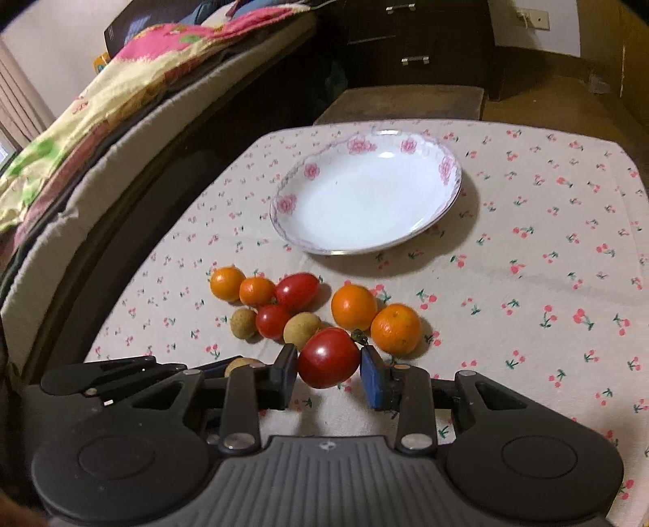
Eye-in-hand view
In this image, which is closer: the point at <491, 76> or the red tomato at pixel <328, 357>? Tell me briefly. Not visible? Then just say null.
The red tomato at pixel <328, 357> is in front.
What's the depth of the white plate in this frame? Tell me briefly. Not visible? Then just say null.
About 10.0 inches.
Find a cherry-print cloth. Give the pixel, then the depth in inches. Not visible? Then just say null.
<527, 283>, 7.6 inches
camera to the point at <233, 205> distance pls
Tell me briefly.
Roughly 15.3 inches.
